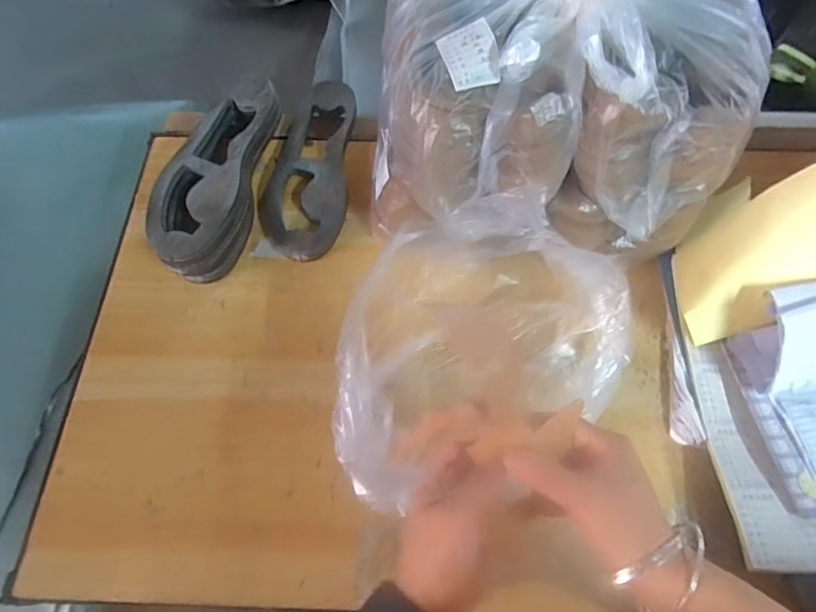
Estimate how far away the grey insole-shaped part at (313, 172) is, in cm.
70.1
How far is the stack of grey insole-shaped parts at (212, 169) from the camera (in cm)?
65.9
